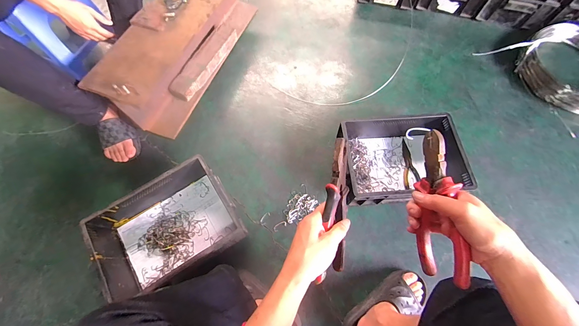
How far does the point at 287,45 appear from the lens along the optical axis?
1054 mm

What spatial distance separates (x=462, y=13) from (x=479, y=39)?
134 mm

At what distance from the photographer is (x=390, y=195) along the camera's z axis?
656mm

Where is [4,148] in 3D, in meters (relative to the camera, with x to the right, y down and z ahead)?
(-0.958, -0.050, 0.845)

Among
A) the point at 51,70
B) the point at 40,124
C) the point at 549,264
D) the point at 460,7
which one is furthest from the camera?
the point at 460,7

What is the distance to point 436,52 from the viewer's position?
1034 millimetres

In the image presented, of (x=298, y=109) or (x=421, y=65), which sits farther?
(x=421, y=65)

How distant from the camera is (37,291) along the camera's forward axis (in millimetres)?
669

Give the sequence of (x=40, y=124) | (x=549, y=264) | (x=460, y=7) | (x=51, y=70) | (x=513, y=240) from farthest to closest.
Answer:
(x=460, y=7)
(x=40, y=124)
(x=549, y=264)
(x=51, y=70)
(x=513, y=240)

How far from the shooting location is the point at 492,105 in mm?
922

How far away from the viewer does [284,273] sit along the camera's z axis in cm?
30.7

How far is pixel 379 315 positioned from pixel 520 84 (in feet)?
3.27

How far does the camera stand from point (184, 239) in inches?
28.11

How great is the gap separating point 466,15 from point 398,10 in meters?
0.28

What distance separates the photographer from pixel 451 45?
106.5 centimetres

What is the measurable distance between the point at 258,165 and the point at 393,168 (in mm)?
435

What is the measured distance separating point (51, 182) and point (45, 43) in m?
0.46

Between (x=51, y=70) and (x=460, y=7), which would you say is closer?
(x=51, y=70)

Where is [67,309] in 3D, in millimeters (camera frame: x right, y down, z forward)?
(-578, 382, 654)

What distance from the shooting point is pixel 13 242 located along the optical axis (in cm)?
72.5

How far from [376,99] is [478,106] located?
0.38 m

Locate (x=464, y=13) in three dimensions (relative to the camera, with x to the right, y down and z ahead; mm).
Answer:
(750, -638, 1075)
